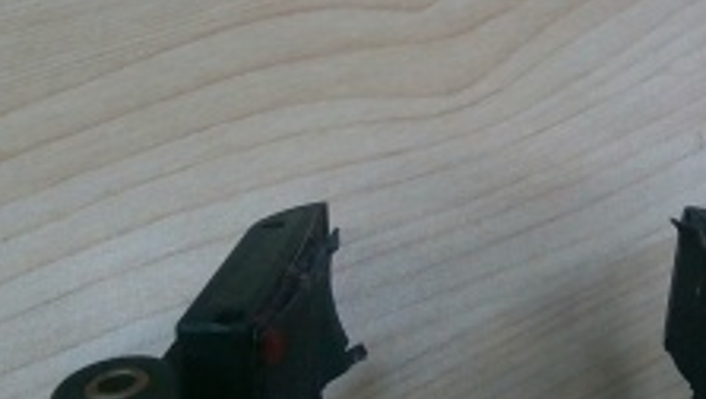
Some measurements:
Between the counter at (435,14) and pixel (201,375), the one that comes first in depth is pixel (201,375).
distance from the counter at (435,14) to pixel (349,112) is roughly 33 mm
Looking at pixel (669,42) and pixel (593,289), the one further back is pixel (669,42).
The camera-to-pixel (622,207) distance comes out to 127 mm.
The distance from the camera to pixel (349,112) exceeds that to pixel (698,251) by 62 mm.
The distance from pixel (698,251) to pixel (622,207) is 43 mm.
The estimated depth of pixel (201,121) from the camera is 149 mm.
